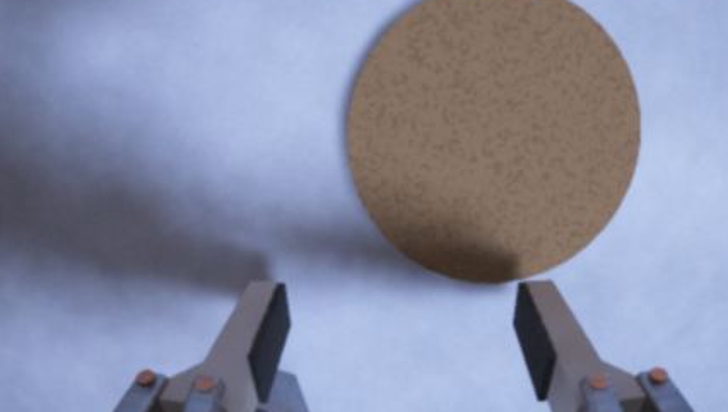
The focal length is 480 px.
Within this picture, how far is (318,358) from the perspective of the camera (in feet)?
0.523

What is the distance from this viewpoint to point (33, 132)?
0.449 ft

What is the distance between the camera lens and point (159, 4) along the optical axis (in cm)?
12.6

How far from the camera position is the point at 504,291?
0.152 metres

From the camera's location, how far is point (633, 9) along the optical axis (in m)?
0.125

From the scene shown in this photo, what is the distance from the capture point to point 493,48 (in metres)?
0.126

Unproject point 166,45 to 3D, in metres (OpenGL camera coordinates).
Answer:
(-0.060, 0.048, -0.130)

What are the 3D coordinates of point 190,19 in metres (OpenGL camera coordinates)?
(-0.052, 0.054, -0.127)

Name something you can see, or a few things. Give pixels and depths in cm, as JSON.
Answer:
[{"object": "coaster", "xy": [494, 132], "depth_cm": 13.3}]

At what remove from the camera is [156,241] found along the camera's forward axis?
147mm

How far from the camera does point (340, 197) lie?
143mm
